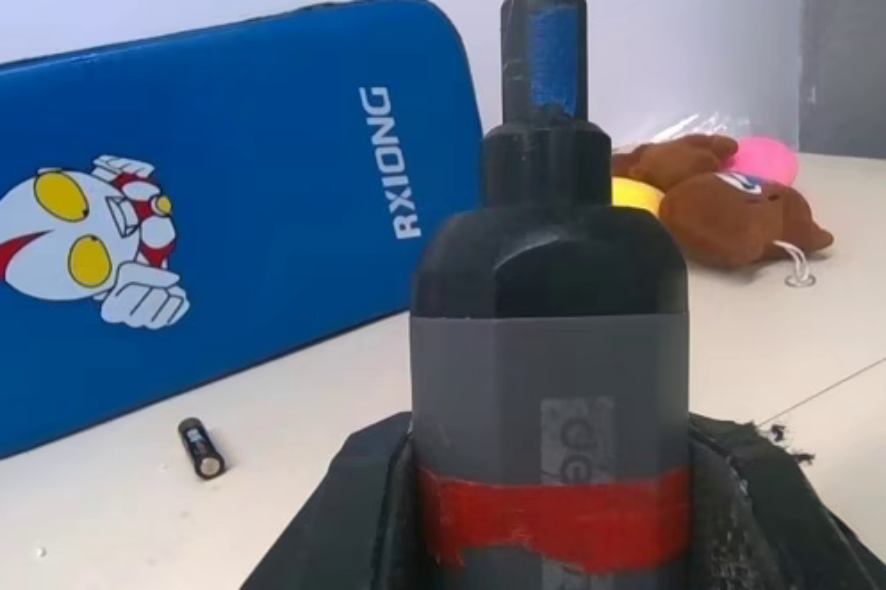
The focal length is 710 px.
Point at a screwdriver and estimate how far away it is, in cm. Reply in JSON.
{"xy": [551, 312], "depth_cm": 7.6}
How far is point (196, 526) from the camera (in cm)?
29.1
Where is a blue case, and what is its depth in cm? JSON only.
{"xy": [148, 216], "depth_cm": 36.8}
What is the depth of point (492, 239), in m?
0.079
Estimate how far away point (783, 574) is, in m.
0.063
